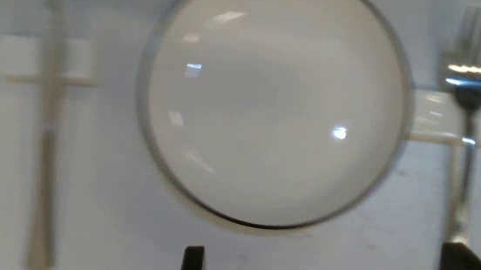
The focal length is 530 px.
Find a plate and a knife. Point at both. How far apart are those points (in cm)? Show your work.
Plate: at (274, 97), depth: about 38.9 cm
Knife: at (49, 124), depth: about 40.9 cm
Difference in the image plane: about 17.3 cm
Depth difference = 40.9 - 38.9 = 2.0 cm
Distance = sqrt(difference in the image plane^2 + depth difference^2) = sqrt(17.3^2 + 2.0^2) = 17.4 cm
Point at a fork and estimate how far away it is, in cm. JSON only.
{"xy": [467, 106], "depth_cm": 36.5}
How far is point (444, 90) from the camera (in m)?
0.373
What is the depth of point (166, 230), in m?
0.390
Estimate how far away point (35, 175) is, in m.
0.406
